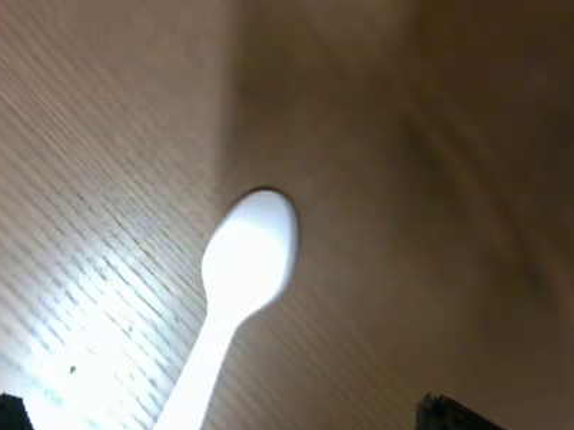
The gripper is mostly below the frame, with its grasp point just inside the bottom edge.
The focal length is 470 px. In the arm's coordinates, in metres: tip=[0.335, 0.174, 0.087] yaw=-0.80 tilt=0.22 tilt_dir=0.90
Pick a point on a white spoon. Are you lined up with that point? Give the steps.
White spoon: at (248, 259)
Spot straight below the gripper: (223, 283)
Gap right in the picture ≈ 0.010 m
Gap up in the picture ≈ 0.011 m
Picture right, in the arm's axes = (cos(yaw), sin(yaw)) = (cos(-0.80), sin(-0.80)) = (0.697, -0.717)
Picture up, in the arm's axes = (-sin(yaw), cos(yaw)) = (0.717, 0.697)
Move = gap right × picture right + gap up × picture up = 0.010 × (0.697, -0.717) + 0.011 × (0.717, 0.697) = (0.015, 0.000) m
Target = tip + move = (0.335, 0.174) + (0.015, 0.000) = (0.350, 0.174) m
Length of the move = √(0.015² + 0.000²) = 0.015 m
Lined up (within 0.02 m)? 0.015 < 0.02, so yes
